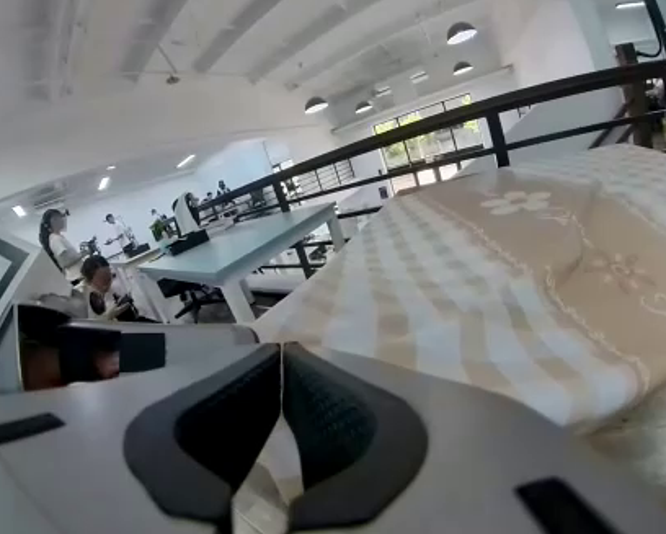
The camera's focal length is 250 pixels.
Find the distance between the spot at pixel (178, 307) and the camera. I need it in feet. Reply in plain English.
Roughly 6.9 feet from the viewpoint.
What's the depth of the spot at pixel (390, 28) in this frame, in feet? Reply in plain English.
It's roughly 12.4 feet from the lens.
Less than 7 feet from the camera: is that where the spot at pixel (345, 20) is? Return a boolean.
false
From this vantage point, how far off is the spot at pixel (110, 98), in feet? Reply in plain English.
The camera is 7.4 feet from the spot at pixel (110, 98).
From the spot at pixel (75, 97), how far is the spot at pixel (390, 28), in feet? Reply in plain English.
I get 19.6 feet.
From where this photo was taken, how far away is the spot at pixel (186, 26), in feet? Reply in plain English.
Approximately 6.9 feet.
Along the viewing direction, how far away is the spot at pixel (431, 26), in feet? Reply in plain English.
Looks like 12.2 feet.
